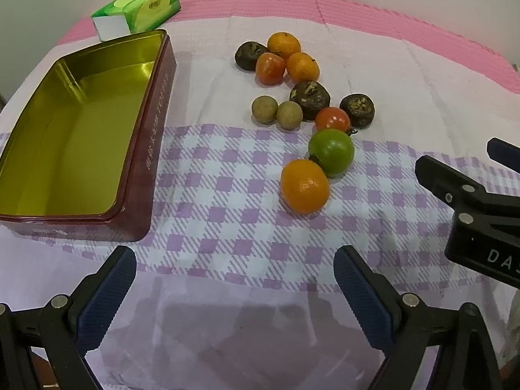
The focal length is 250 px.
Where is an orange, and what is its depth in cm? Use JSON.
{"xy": [304, 186], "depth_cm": 16.3}
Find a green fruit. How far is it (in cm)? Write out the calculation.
Position in the image: (331, 152)
Edges: (314, 133), (349, 167)
Apparent span = √((349 − 314)² + (167 − 133)²) = 49 px
Real span ≈ 3.7 cm
Depth = focal length × real span / apparent span = 250 × 3.7 / 49 = 18.9 cm
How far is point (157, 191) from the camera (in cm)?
20.1
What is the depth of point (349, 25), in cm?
33.2
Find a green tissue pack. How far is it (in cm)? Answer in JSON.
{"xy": [137, 7], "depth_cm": 29.7}
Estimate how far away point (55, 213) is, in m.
0.193
